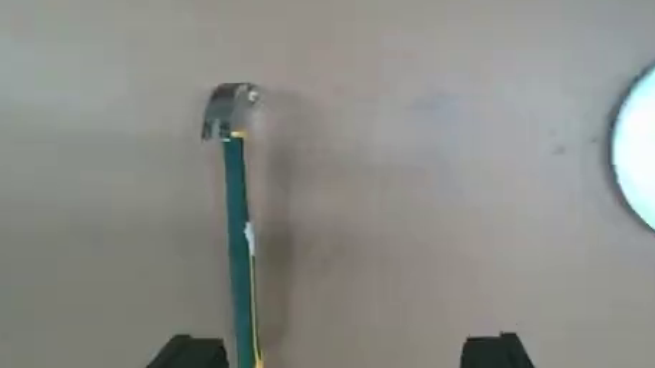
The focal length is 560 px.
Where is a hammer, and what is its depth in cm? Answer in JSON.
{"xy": [230, 103], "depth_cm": 49.4}
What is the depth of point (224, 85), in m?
0.523
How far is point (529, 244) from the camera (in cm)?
53.0
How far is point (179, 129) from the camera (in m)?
0.532
